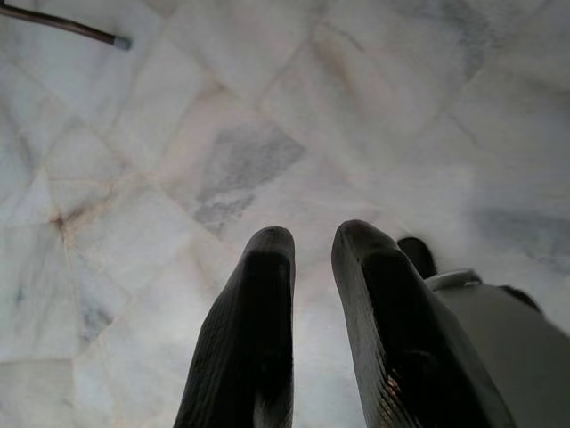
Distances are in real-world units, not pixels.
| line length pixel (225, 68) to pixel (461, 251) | 0.574 m |
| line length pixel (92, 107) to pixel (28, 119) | 0.187 m |
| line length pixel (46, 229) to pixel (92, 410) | 0.440 m |
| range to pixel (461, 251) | 0.616 m |
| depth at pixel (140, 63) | 0.807 m |
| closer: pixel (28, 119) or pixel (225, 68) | pixel (225, 68) |
